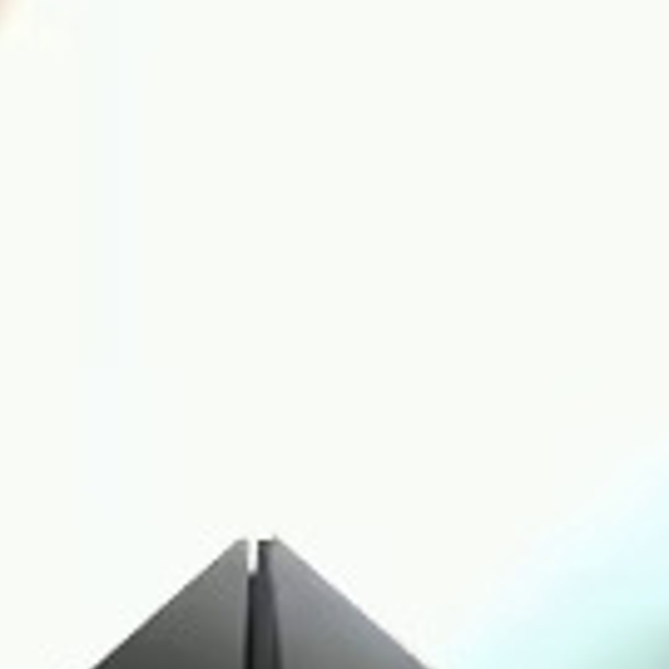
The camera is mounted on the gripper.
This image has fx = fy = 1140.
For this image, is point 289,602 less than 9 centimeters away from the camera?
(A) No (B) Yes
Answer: (A) No
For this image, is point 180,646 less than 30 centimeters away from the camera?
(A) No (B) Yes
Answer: (B) Yes
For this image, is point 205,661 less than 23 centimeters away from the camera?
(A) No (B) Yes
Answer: (B) Yes
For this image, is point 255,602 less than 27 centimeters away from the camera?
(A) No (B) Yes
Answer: (B) Yes
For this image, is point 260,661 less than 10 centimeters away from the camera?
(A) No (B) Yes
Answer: (A) No
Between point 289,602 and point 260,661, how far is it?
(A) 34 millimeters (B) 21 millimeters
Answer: (B) 21 millimeters
